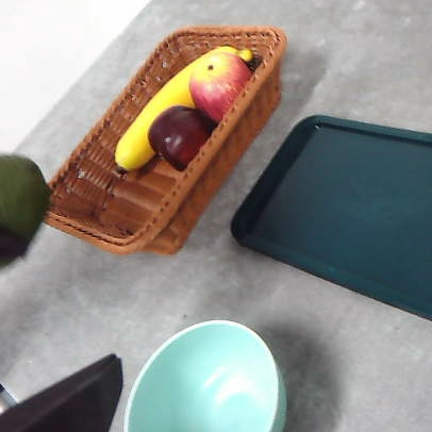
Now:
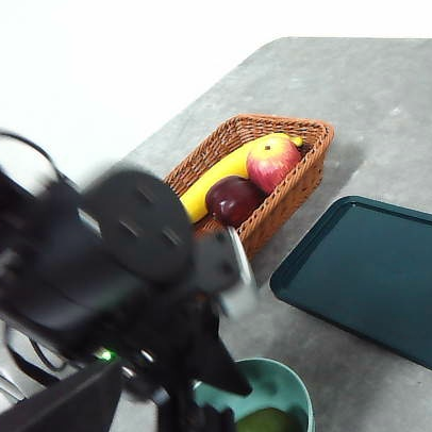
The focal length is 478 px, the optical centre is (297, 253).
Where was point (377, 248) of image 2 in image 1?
[345, 176]
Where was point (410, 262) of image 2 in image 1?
[382, 189]
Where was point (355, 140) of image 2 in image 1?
[317, 46]
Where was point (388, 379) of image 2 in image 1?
[364, 326]
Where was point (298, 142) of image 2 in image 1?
[247, 55]
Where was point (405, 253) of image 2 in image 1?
[377, 179]
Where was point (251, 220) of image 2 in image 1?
[199, 159]
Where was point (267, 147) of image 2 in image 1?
[210, 67]
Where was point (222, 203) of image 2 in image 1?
[167, 141]
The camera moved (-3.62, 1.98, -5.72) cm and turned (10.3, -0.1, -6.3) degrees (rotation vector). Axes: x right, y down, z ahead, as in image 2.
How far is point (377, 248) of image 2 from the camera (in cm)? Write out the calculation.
Match in image 1: (345, 176)
Lens distortion: small
Corrected for the turn = (345, 176) rotated by (-10.3, 0.1, 6.3) degrees = (349, 268)
Shift in x = 349 - 377 = -28 px
Pixels from centre = 349 - 297 = 52 px
Depth = (focal length · move right - pixels from centre · move ahead) / shift = (478 · (-3.62) - 52 · (-5.72)) / (-28) = (-1730.36 - (-297.44)) / (-28) = -1432.92 / (-28) = 51.2 cm
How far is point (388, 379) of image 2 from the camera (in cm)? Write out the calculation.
Match in image 1: (364, 326)
Lens distortion: small
Corrected for the turn = (364, 326) rotated by (-10.3, 0.1, 6.3) degrees = (354, 425)
Shift in y = 425 - 379 = 46 px
Pixels from centre = 425 - 253 = 172 px
Depth = (focal length · move down - pixels from centre · move ahead) / shift = (478 · 1.98 - 172 · (-5.72)) / 46 = (946.44 - (-983.84)) / 46 = 1930.28 / 46 = 42.0 cm
